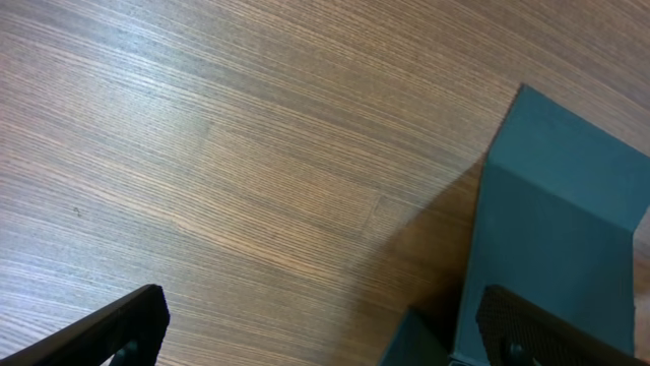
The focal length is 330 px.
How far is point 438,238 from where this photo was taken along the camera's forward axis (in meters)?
0.325

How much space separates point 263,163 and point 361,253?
0.411 ft

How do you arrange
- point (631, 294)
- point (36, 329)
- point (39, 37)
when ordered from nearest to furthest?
1. point (39, 37)
2. point (36, 329)
3. point (631, 294)

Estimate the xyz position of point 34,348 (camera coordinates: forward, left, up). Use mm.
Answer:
(60, 54, -30)

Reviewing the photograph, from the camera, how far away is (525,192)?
32.1cm

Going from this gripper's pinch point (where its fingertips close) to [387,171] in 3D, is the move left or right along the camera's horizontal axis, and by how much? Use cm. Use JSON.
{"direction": "right", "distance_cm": 5.8}

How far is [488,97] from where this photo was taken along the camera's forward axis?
0.307 meters

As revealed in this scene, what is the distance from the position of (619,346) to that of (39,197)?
0.534 metres

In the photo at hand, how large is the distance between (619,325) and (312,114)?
354mm

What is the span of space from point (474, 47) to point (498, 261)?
19.3 centimetres

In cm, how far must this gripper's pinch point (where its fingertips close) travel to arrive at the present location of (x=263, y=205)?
20.9

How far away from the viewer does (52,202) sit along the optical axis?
27.3 centimetres

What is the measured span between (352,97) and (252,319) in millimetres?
228

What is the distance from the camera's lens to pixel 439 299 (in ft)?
1.104

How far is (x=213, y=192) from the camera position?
28.9 centimetres

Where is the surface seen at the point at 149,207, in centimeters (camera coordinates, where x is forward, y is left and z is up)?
(28.4, 15.2, -2.1)

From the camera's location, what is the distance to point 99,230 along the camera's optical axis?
0.281 metres

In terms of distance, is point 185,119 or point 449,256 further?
point 449,256

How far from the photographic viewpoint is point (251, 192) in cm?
29.3

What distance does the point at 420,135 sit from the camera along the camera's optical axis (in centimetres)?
30.5

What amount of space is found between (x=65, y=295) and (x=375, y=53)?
0.345 meters

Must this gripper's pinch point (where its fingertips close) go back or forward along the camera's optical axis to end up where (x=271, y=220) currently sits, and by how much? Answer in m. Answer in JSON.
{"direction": "forward", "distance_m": 0.205}

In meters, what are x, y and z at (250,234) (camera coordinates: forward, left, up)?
(0.299, 0.069, -0.046)

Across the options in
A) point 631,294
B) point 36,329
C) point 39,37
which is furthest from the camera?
point 631,294

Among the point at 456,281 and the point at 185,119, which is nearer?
the point at 185,119

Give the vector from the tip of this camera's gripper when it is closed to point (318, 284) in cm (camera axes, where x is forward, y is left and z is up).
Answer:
(22.1, 0.6, -6.2)

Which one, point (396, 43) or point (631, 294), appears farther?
point (631, 294)
